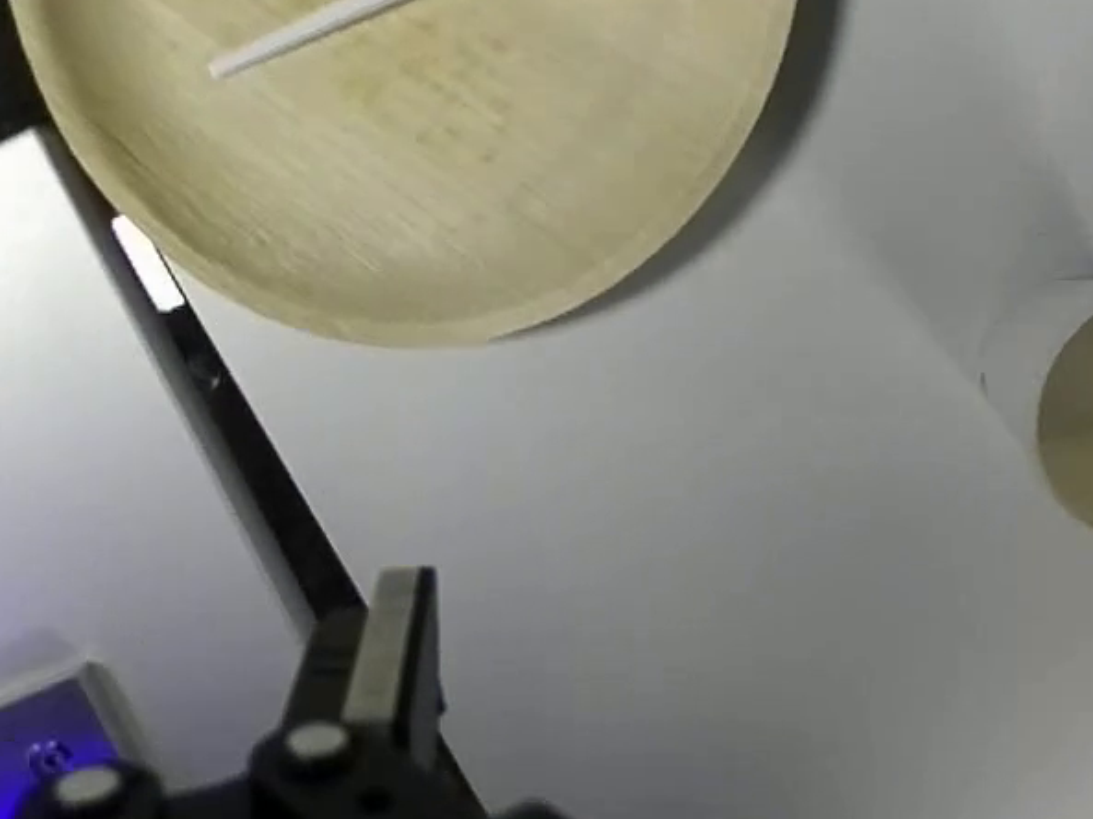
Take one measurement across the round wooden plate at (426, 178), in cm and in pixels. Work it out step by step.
Actual size ≈ 24.1 cm
Opposite edges: (34, 71), (775, 71)
Size in the image = 775 − 34 = 741 px
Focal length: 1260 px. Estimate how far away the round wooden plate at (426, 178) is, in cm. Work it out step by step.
Depth = focal length × actual size ÷ size in the image = 1260 × 24.1 ÷ 741 = 41.0 cm
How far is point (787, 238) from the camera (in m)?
0.43
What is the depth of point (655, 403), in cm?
44.8
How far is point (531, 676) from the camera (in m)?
0.48
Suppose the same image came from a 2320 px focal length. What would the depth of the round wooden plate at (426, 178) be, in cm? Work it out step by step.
Depth = focal length × actual size ÷ size in the image = 2320 × 24.1 ÷ 741 = 75.5 cm
